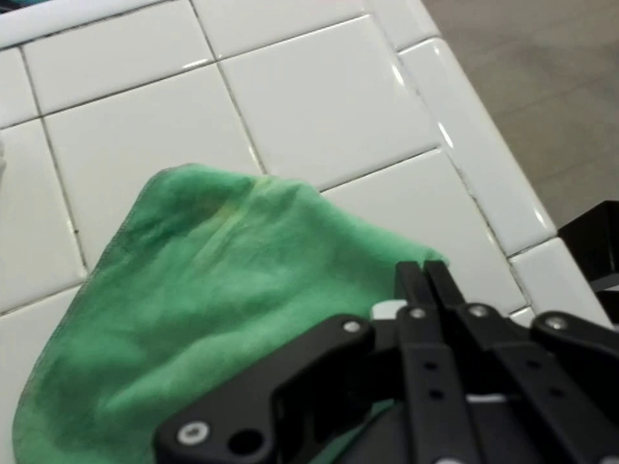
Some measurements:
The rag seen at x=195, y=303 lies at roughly 23.2 cm from the camera.
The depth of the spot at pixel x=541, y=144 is 122.5 cm.
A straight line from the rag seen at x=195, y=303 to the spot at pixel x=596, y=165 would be 127.8 cm long.
